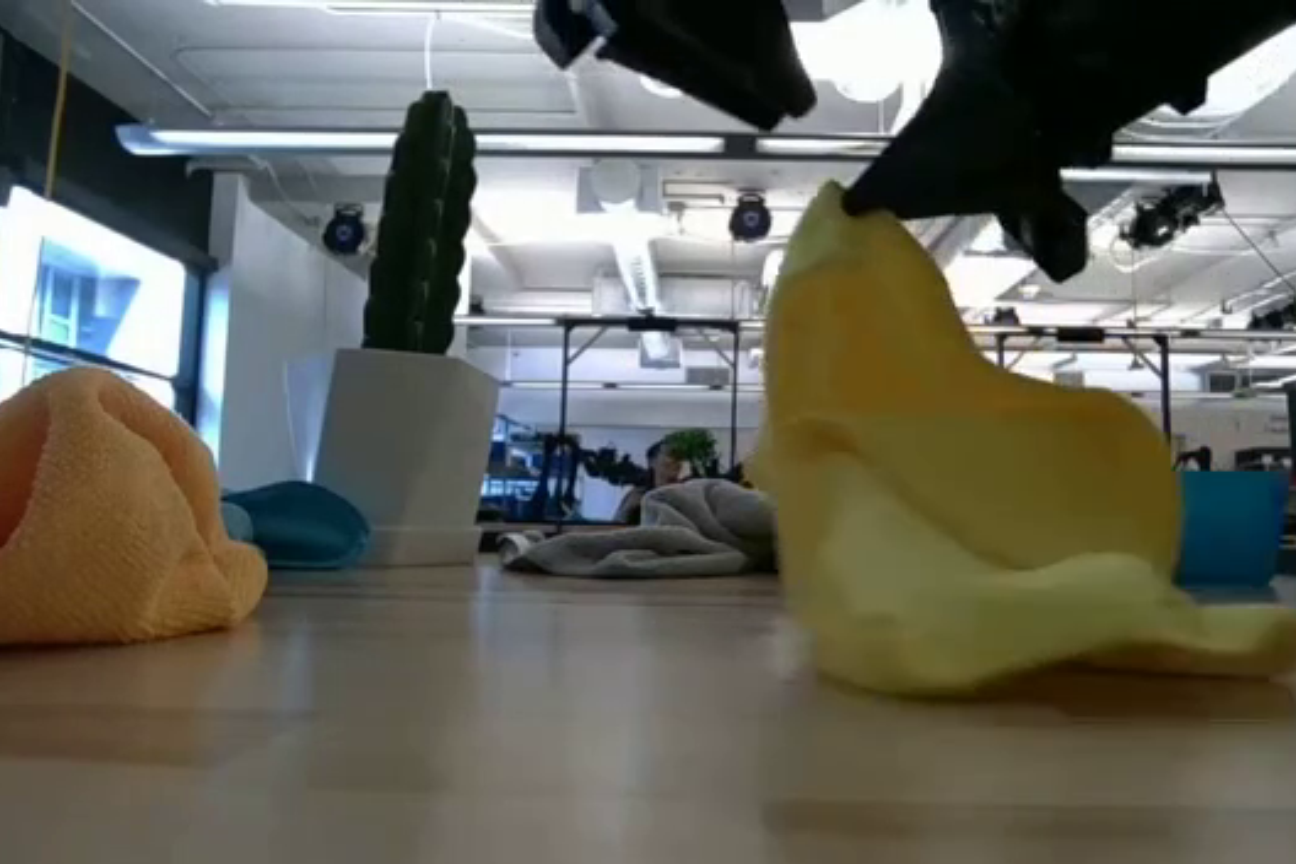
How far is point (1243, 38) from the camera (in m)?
0.308
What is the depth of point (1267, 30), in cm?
30.9
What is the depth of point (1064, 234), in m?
0.362
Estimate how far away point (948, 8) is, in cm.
36.6
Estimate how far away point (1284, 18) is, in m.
0.307
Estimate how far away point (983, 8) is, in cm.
35.0
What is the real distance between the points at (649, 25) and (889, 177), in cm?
11.4
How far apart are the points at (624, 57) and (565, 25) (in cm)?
3.8
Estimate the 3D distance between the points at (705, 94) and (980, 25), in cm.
13.8
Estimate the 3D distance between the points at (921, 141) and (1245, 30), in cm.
12.4
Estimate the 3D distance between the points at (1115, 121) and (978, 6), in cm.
8.3
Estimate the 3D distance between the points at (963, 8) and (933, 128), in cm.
7.4
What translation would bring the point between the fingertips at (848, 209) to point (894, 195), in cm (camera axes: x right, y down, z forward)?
1.7, -0.2, -1.3
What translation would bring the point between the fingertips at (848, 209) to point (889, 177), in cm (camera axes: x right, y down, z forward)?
1.5, -0.9, -1.5
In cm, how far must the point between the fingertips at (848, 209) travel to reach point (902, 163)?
2.9
